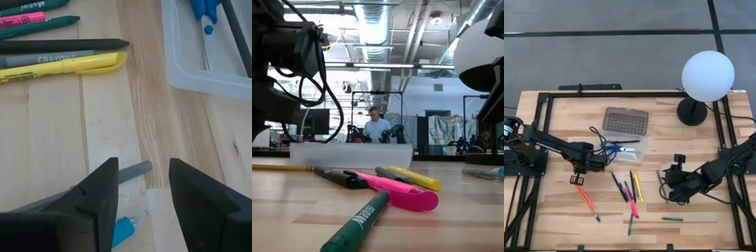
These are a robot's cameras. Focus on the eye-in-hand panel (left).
Relative to the camera, the black pen near 42,47 sits at a depth of 19.8 cm.
Relative to the camera, the grey pen near 134,171 sits at a depth of 18.0 cm.
Relative to the camera, the yellow highlighter near 42,70 sits at a depth of 18.5 cm.
In the camera picture, the vertical way to aim at the black pen near 42,47 is up.
The planar move that aligns the end effector with the grey pen near 134,171 is 0.3 cm to the left and 4.0 cm down.
